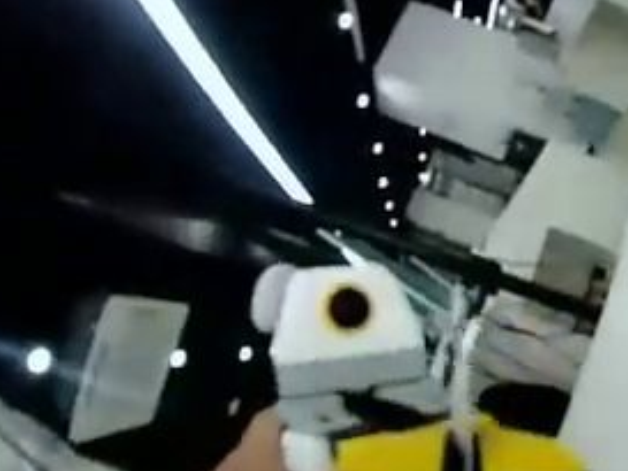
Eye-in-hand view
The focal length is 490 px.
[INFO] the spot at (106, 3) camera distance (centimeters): 216.9
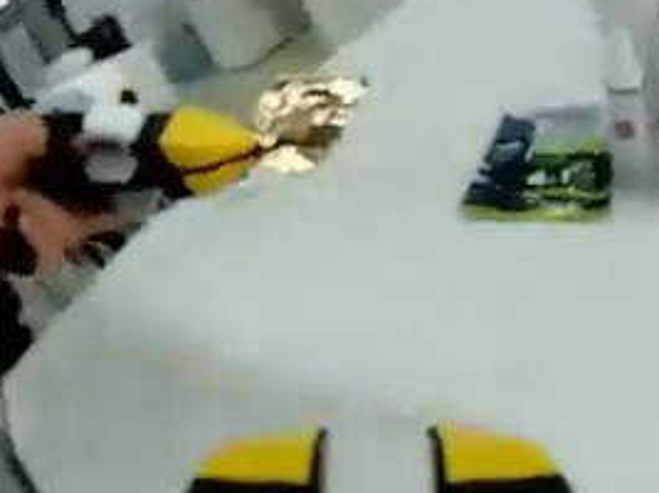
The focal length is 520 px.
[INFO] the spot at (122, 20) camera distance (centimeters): 388.4
